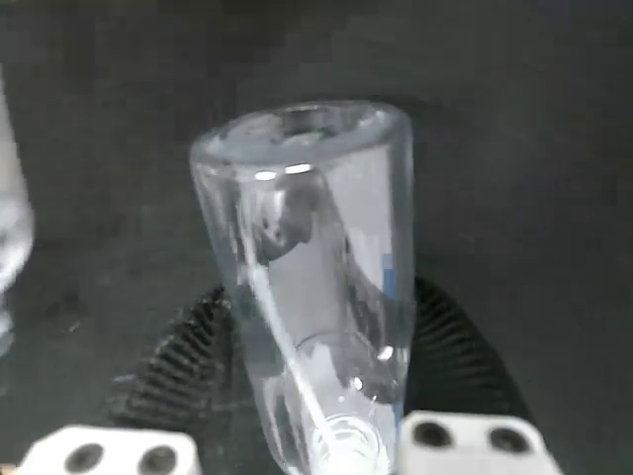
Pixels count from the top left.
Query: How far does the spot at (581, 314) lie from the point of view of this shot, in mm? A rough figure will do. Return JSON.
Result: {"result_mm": 137}
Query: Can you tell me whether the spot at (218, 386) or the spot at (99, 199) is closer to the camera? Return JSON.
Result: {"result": "spot at (218, 386)"}
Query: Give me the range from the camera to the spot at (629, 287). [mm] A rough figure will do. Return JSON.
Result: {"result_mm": 133}
